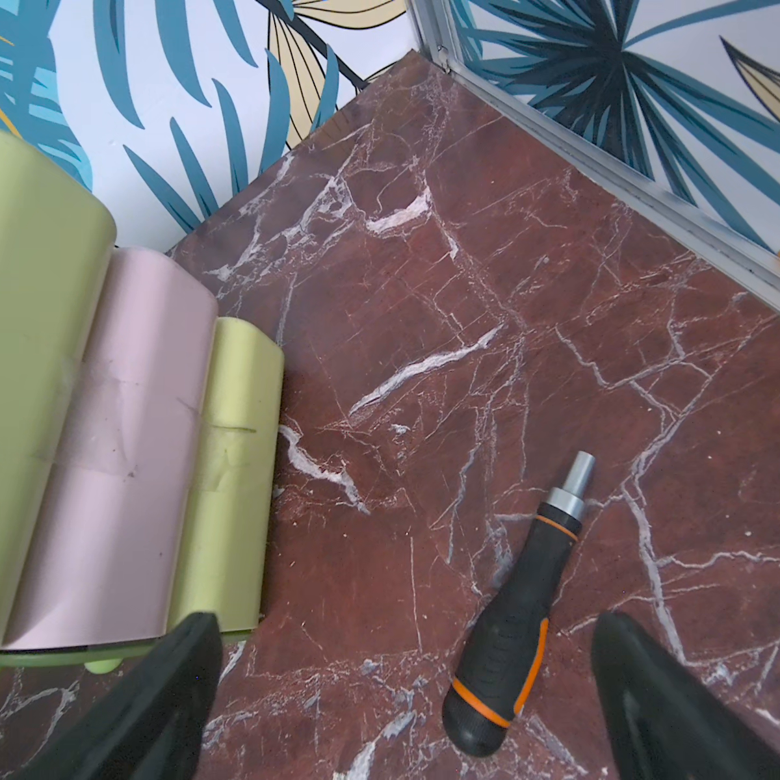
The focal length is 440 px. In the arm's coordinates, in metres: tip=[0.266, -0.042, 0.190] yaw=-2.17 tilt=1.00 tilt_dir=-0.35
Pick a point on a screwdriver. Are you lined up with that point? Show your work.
Screwdriver: pixel (502, 654)
Going straight down, the gripper lands at: (513, 636)
Error right in the picture ≈ -0.006 m
Error up in the picture ≈ -0.007 m
Picture right, in the arm's axes = (cos(yaw), sin(yaw)) = (cos(-2.17), sin(-2.17)) = (-0.564, -0.826)
Picture up, in the arm's axes = (-sin(yaw), cos(yaw)) = (0.826, -0.564)
Move = error right · picture right + error up · picture up = -0.006 · (-0.564, -0.826) + (-0.007) · (0.826, -0.564) = (-0.002, 0.009) m
Goal = tip + move = (0.266, -0.042) + (-0.002, 0.009) = (0.264, -0.033) m
Distance to move = √((-0.002)² + 0.009²) = 0.009 m
Lined up (within 0.02 m)? 0.009 < 0.02, so yes
